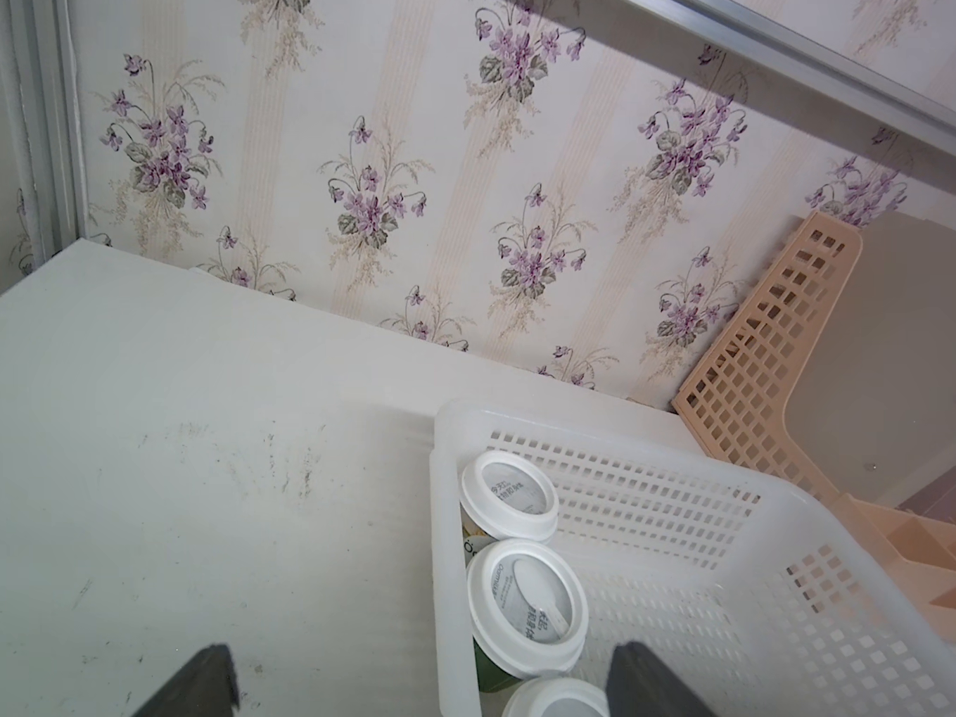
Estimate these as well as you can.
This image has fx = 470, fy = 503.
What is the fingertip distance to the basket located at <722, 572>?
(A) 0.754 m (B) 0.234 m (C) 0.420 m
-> (C)
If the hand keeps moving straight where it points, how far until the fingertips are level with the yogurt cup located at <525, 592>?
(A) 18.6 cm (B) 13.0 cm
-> (B)
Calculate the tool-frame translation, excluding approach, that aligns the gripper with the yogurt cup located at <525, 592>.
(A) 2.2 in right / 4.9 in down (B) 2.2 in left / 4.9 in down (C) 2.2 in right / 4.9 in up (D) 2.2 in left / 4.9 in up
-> (A)
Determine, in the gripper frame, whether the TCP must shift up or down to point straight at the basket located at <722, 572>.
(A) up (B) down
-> (B)
